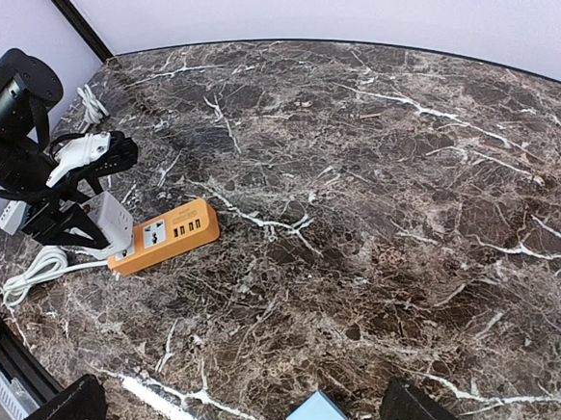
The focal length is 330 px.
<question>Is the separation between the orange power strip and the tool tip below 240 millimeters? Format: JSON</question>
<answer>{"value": false}</answer>
